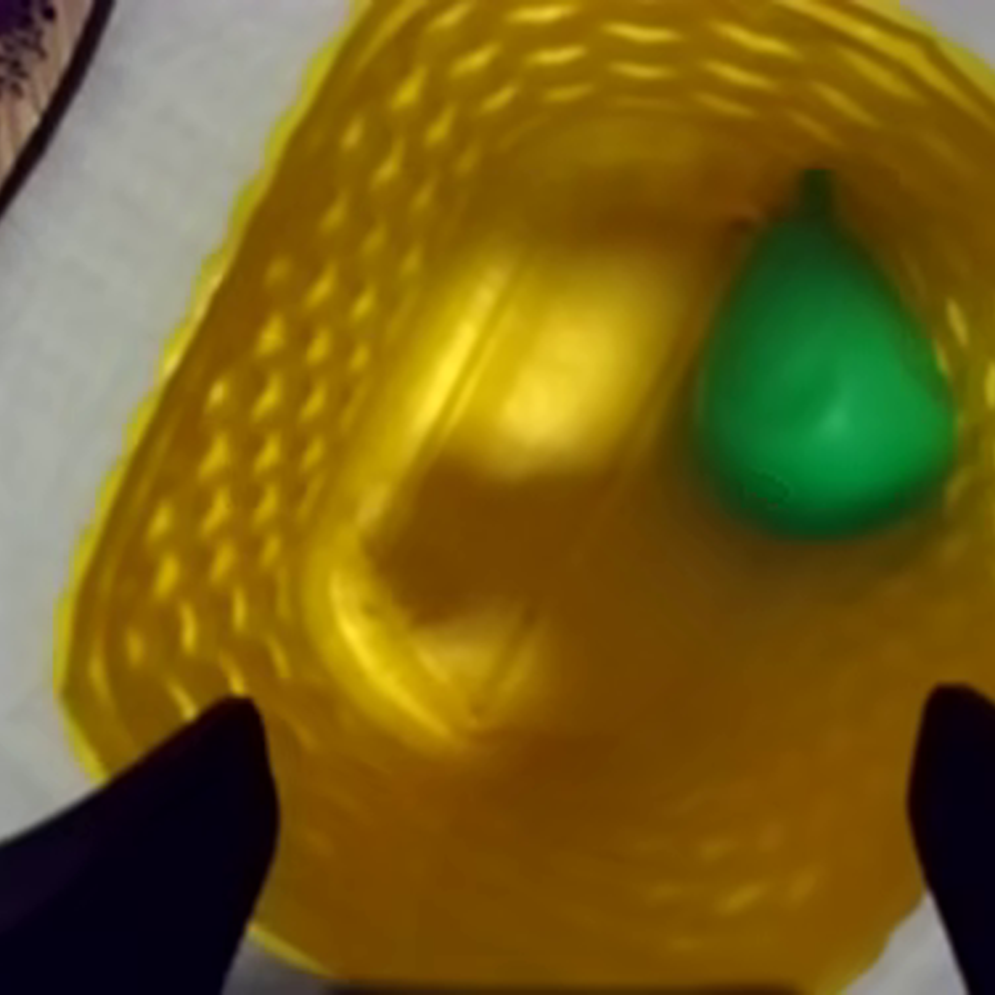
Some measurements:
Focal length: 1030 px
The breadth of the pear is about 6.4 cm.
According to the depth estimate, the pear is 23.6 cm from the camera.
